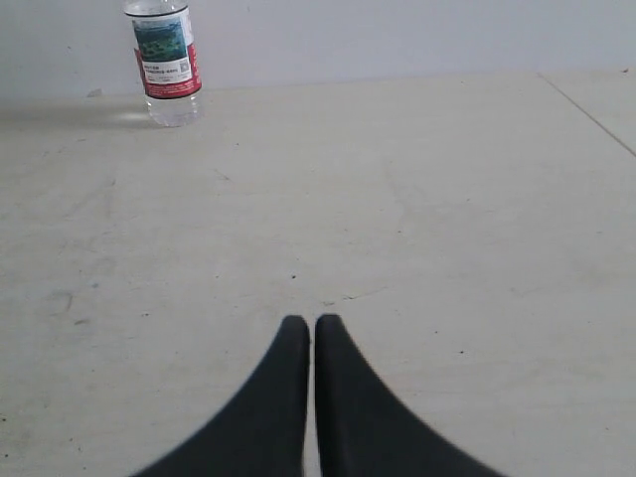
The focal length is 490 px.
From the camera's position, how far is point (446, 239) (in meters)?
0.405

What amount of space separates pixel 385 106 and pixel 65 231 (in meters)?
0.390

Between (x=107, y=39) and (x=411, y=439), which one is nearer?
(x=411, y=439)

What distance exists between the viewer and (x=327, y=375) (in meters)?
0.088

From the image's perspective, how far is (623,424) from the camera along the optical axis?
27.2cm

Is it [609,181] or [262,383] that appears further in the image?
[609,181]

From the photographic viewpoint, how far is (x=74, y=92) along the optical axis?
663 millimetres

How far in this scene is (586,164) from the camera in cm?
49.7

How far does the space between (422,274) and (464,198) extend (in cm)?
11.6

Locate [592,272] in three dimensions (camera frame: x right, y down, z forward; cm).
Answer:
(20.6, 4.1, 36.9)

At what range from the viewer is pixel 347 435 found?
0.068m

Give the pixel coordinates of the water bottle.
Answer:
(166,64)

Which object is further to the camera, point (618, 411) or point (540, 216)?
point (540, 216)

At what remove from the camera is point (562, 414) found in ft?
0.911

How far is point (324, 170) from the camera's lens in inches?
19.70

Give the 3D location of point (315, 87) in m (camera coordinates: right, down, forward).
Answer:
(-0.002, -0.179, 0.674)

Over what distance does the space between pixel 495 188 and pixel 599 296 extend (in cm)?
14.6

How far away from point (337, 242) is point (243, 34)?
1.172 feet
